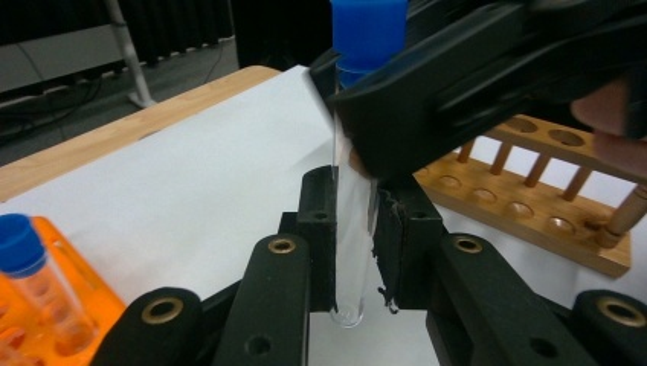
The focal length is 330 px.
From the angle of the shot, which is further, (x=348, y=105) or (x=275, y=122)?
(x=275, y=122)

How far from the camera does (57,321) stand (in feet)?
0.458

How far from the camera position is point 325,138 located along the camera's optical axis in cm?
37.5

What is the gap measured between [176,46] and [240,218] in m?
2.254

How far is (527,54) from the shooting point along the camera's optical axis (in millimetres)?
67

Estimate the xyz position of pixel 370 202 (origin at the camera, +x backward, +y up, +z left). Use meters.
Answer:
(-0.081, -0.004, -0.011)

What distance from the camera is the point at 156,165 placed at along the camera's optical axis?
1.077ft

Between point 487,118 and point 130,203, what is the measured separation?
0.298m

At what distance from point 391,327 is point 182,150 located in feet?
0.882

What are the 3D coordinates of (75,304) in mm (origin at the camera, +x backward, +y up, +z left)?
(-146, -54, 110)

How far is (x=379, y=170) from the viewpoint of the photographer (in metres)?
0.069

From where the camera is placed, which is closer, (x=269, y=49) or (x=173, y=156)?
(x=173, y=156)

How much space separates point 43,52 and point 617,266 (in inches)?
70.42

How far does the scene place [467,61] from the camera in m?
0.066

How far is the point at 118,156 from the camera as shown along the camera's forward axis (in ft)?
1.108

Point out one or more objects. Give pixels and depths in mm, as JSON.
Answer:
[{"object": "tube", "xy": [353, 252], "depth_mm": 91}]

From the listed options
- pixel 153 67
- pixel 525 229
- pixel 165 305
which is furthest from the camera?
pixel 153 67

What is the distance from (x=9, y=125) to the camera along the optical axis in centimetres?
150.5
